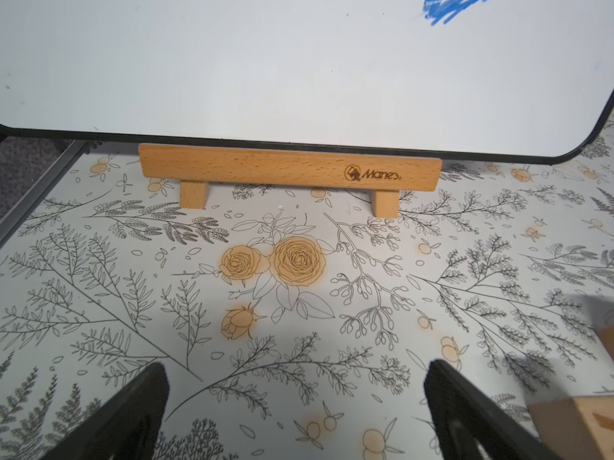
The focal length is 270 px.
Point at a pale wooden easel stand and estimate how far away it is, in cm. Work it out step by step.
Location: (290, 168)
Edges: (144, 174), (435, 189)
Size in pixels = √((435 − 144)² + (189 − 174)²) = 291 px
True size ≈ 19.2 cm
Distance = focal length × true size ÷ size in pixels = 270 × 19.2 ÷ 291 = 17.8 cm
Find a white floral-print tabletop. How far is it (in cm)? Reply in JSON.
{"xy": [116, 273], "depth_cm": 18.1}
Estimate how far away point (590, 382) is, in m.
0.15
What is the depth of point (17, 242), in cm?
19.1
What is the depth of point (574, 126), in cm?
18.0
